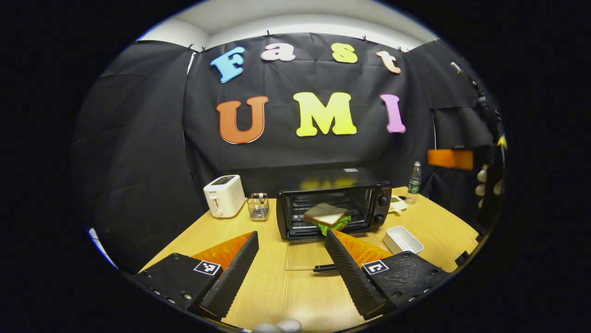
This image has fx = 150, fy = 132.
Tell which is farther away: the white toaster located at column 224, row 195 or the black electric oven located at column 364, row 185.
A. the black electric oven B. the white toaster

B. the white toaster

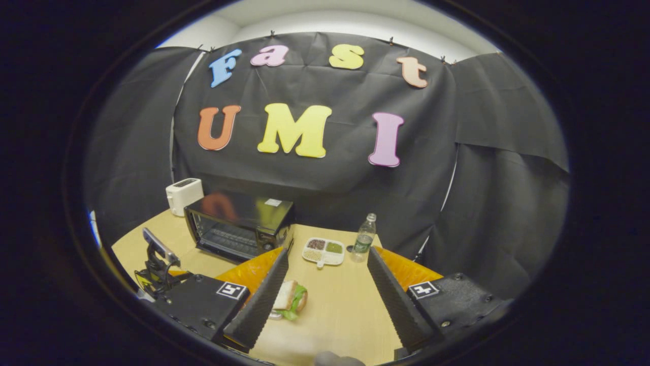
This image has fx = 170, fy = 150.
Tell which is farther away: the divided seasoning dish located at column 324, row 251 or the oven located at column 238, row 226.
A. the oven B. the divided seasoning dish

B. the divided seasoning dish

